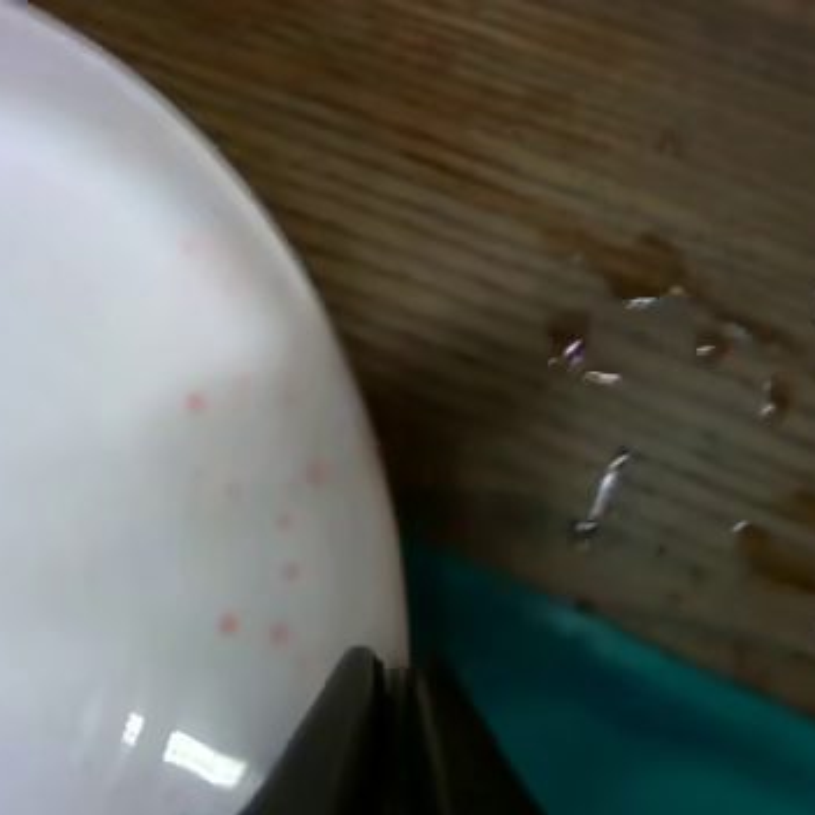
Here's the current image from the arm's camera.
How much higher or lower than the tool line is the tray at (655,720), as seen by the wrist camera?
Down: 2 cm
Left or right: where is the tray at (655,720) relative to the jaws?
Right
